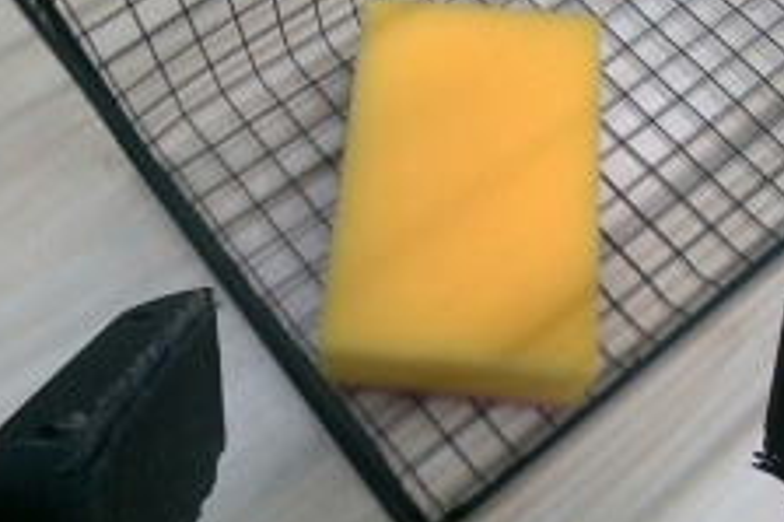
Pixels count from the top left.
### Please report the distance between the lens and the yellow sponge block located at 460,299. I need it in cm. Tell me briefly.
18.6 centimeters or so.

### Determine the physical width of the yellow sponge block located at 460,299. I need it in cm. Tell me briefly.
6.6 centimeters

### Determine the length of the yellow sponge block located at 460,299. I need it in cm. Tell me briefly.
Maybe 10.8 centimeters.

